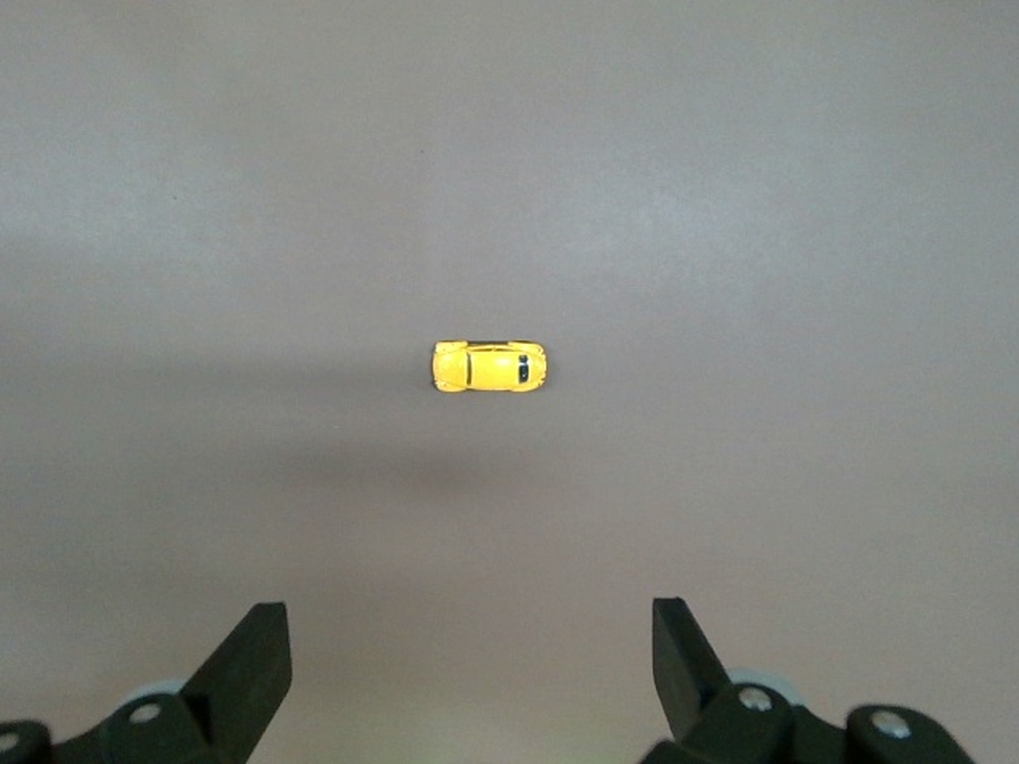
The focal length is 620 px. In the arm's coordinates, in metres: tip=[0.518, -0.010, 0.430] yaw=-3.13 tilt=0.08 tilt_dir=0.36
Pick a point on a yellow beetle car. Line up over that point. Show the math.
Yellow beetle car: pixel (511, 366)
Spot straight below the gripper: (531, 386)
Offset right in the image: about -0.018 m
Offset up in the image: about 0.019 m
Image right, in the arm's axes = (cos(yaw), sin(yaw)) = (cos(-3.13), sin(-3.13)) = (-1.000, -0.012)
Image up, in the arm's axes = (-sin(yaw), cos(yaw)) = (0.012, -1.000)
Move = offset right * image right + offset up * image up = -0.018 * (-1.000, -0.012) + 0.019 * (0.012, -1.000) = (0.018, -0.019) m
Goal = tip + move = (0.518, -0.010) + (0.018, -0.019) = (0.536, -0.029) m
Length of the move = sqrt(0.018^2 + (-0.019)^2) = 0.026 m
Lined up before moving (within 0.02 m)? 0.026 >= 0.02, so no
